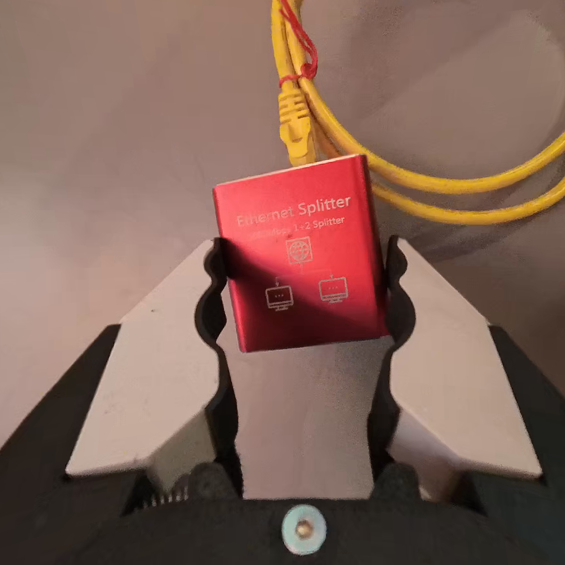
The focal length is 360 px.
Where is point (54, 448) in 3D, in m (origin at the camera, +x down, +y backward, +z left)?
(0.029, -0.067, 0.039)

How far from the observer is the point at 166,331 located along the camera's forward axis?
9.0 cm

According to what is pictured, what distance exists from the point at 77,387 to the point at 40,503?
0.02m

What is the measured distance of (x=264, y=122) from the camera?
19.2 centimetres

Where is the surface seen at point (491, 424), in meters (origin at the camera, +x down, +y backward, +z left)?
(0.026, -0.065, -0.039)

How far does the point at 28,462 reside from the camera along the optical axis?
0.212 ft

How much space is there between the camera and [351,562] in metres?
0.05

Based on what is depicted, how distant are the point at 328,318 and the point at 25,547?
9.2cm

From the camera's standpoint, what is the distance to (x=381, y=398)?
0.07 m

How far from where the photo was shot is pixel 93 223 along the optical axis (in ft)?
0.73

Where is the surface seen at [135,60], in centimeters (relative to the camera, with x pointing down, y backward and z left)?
(-12.7, -21.0, 8.2)

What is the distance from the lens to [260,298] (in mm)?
131

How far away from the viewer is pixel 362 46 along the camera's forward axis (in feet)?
0.58

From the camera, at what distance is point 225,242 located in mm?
133
